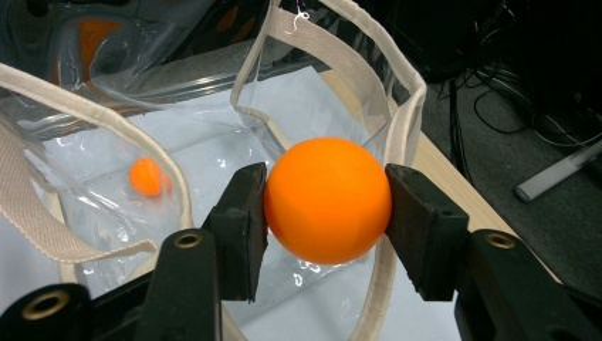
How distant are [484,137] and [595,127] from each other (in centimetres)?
56.3

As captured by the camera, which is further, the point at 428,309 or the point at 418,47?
the point at 418,47

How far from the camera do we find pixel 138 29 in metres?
0.220

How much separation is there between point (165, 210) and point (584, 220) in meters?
1.512

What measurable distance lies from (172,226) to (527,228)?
1281 millimetres

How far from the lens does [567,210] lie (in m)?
1.192

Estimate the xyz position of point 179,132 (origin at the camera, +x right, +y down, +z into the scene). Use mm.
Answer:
(-142, -45, 364)

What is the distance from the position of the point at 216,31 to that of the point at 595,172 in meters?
1.672

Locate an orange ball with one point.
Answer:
(327, 199)

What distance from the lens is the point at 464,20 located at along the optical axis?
1306 mm

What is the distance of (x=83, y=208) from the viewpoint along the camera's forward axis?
299mm

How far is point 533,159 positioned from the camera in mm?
1313

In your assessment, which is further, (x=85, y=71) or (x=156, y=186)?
(x=156, y=186)

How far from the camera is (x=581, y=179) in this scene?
1.290m

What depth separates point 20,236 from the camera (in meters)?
0.281

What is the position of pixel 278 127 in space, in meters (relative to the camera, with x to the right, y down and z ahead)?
(-0.026, -0.055, 0.388)

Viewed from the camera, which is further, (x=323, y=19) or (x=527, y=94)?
(x=527, y=94)

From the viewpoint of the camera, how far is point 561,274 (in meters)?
1.046
